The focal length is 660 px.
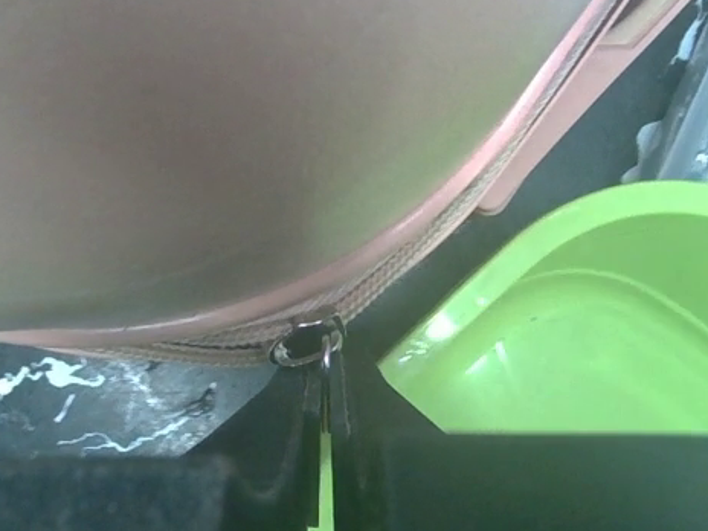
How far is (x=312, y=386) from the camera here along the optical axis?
0.347 feet

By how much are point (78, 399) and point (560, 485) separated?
233mm

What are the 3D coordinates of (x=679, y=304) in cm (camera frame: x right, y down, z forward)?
(11.0, 1.3, 22.5)

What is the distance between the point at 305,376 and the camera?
0.110 m

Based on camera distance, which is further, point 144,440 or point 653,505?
point 144,440

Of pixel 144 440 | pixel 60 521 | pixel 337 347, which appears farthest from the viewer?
pixel 144 440

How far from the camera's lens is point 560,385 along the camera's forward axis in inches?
9.28

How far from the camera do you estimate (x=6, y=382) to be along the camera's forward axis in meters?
0.234

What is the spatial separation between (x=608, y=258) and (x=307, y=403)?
5.51 inches

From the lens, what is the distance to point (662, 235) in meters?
0.181

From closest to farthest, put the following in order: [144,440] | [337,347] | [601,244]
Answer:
[337,347], [601,244], [144,440]

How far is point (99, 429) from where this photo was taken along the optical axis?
23.5cm

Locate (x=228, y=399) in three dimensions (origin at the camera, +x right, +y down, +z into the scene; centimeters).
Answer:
(-4.6, 4.8, 23.8)

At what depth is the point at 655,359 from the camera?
23.9 centimetres

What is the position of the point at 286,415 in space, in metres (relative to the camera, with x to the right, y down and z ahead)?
(-0.009, 0.021, 0.092)

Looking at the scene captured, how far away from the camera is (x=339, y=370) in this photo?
0.113 m

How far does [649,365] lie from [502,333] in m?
0.056

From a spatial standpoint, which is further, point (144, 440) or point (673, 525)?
point (144, 440)

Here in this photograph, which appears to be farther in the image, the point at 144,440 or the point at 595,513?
the point at 144,440

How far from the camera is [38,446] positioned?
0.234m

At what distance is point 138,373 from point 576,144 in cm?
18.0

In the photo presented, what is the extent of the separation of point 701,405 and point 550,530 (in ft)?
0.792
